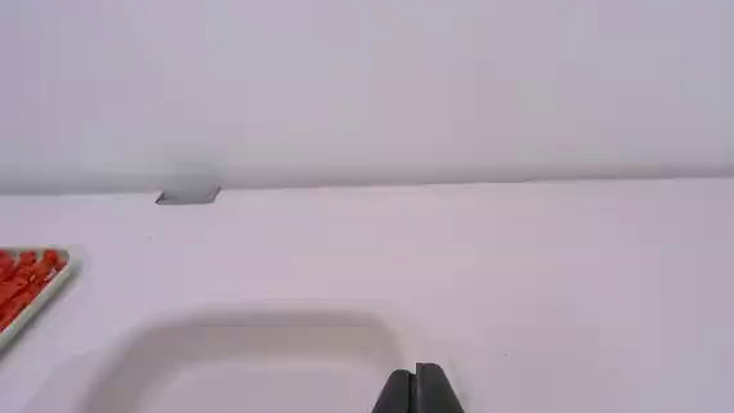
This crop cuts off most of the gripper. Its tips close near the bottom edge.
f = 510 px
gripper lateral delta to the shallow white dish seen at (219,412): Left by 5 in
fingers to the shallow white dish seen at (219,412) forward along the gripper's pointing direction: 6 in
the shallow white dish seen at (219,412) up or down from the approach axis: Down
